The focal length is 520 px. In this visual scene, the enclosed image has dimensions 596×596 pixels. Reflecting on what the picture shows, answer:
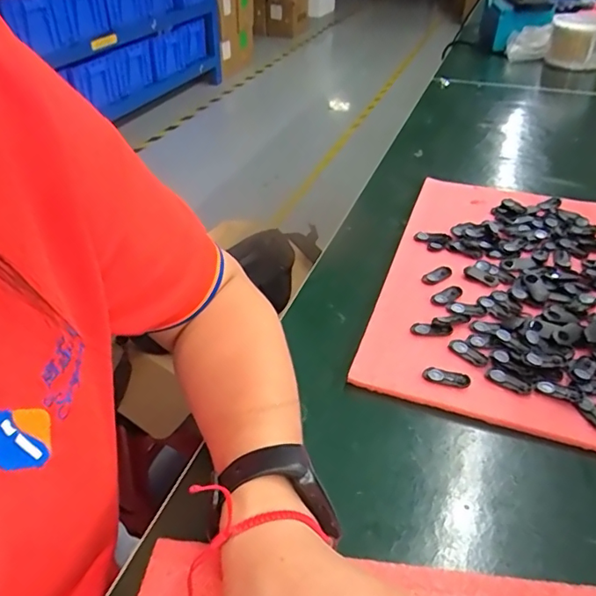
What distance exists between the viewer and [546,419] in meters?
0.336

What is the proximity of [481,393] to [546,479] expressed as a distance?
0.066 meters

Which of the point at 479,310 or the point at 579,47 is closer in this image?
the point at 479,310

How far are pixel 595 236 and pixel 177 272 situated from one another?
0.406 metres

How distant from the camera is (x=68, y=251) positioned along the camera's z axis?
0.240 m

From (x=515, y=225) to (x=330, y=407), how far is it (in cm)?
29.5

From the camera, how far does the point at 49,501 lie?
0.223 m

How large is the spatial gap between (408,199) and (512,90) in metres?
0.460

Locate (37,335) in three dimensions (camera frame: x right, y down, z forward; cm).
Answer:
(-10.4, 1.5, 21.0)

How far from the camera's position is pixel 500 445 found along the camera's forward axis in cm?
33.2

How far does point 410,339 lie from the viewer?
39.8 cm

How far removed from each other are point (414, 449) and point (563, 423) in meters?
0.098

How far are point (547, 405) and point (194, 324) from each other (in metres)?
0.236

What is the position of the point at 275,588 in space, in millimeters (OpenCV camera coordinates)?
(-8, 98, 177)

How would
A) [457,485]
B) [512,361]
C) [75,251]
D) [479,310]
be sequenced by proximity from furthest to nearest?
[479,310] > [512,361] > [457,485] > [75,251]

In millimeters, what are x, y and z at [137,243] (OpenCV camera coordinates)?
(-86, -29, 281)

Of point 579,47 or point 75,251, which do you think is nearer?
point 75,251

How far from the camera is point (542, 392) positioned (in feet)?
1.159

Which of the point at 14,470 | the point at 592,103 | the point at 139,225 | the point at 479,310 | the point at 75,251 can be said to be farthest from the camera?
the point at 592,103

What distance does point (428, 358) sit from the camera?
0.380 m

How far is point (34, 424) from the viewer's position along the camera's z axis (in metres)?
0.214

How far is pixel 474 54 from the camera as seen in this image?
3.669 ft

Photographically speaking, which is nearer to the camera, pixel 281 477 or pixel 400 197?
pixel 281 477
